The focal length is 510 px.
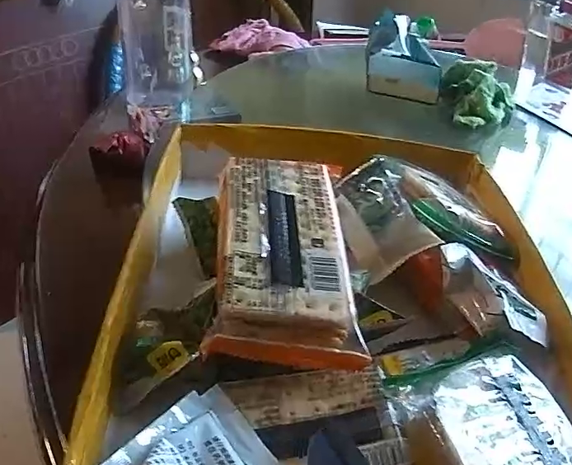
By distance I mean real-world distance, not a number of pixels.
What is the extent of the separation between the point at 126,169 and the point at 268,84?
226mm

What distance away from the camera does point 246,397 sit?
0.195 m

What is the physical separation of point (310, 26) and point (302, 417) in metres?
1.995

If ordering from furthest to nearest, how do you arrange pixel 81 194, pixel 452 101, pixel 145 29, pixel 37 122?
pixel 37 122 → pixel 452 101 → pixel 145 29 → pixel 81 194

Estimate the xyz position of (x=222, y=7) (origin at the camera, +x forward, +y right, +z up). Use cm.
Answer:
(158.7, -16.9, 75.9)

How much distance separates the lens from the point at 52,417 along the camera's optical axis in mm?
232

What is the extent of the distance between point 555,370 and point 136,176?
0.357 metres

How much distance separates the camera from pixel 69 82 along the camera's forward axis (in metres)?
1.235

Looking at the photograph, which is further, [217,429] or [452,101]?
[452,101]

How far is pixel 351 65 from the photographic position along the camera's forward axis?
668 millimetres

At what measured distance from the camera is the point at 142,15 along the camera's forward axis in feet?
1.649

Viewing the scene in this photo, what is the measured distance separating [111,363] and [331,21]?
204.8 centimetres

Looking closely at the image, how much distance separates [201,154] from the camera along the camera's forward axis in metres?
0.360

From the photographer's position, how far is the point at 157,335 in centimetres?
20.6

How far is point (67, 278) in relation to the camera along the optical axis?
31.7cm

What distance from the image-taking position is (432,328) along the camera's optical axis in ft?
0.820

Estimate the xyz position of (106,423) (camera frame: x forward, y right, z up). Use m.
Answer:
(0.179, -0.068, -0.075)

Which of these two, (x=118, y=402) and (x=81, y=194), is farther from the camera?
(x=81, y=194)

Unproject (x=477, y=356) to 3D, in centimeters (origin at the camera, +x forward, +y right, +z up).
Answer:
(21.1, 8.8, -5.1)

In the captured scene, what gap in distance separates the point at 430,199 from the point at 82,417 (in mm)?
228

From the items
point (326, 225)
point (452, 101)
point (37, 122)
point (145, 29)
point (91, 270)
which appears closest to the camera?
point (326, 225)

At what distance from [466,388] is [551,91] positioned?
774mm

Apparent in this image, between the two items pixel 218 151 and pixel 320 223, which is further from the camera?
pixel 218 151
